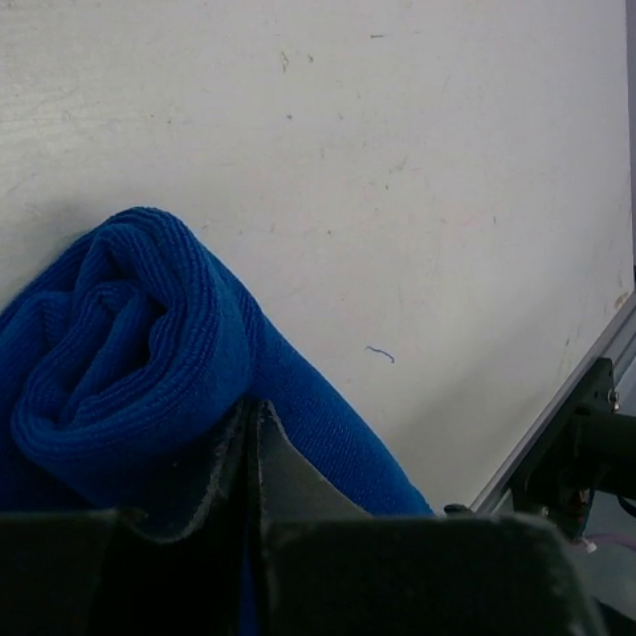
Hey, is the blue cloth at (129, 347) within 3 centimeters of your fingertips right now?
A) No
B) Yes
A)

